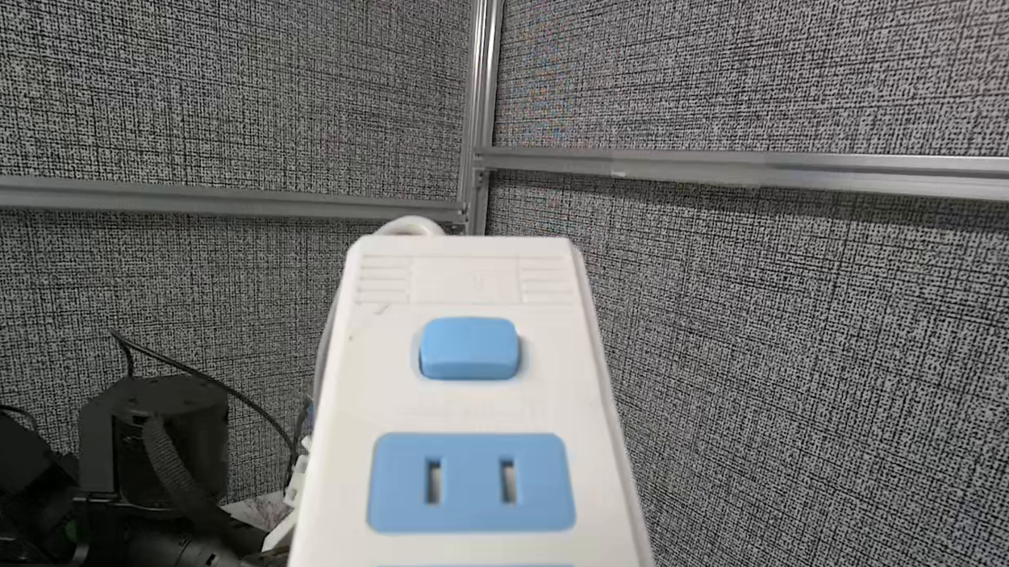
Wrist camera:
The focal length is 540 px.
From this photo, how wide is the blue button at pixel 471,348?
Approximately 12 millimeters.
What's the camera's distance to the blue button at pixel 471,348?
Approximately 111 millimeters.
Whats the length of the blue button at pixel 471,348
Approximately 20 millimeters.
